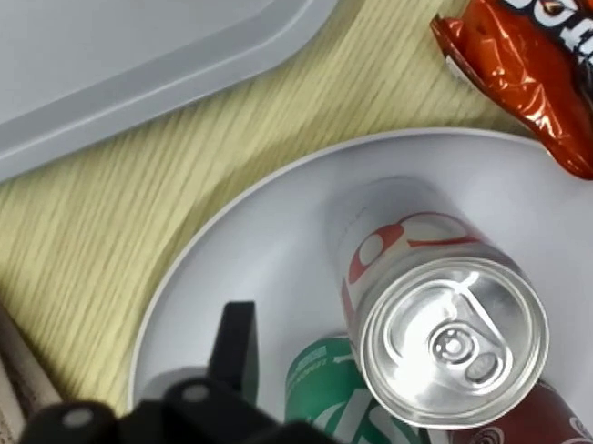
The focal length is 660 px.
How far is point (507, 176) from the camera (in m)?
0.276
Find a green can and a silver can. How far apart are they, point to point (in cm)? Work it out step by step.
Green can: at (331, 400), depth ≈ 24.5 cm
Silver can: at (440, 303), depth ≈ 18.5 cm
Difference across the image ≈ 5.0 cm
Depth difference = 24.5 − 18.5 = 6.0 cm
Distance = √(difference across the image² + depth difference²) = √(5.0² + 6.0²) = 7.8 cm
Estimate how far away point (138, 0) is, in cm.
25.2
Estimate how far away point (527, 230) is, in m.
0.286
